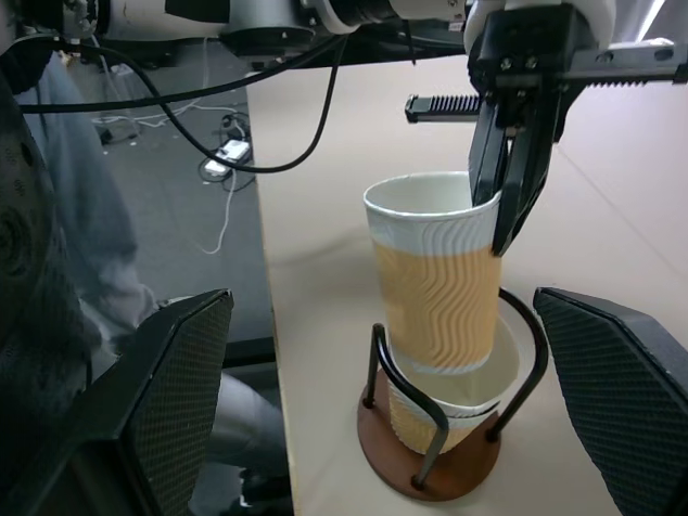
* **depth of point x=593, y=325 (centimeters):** 8.1
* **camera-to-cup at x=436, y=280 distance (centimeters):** 19.0
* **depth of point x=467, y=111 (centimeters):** 22.9
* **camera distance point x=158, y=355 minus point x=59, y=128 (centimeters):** -66.4
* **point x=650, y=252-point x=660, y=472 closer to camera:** point x=660, y=472
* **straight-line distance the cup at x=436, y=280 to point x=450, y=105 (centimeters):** 10.4
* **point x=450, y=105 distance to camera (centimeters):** 23.3
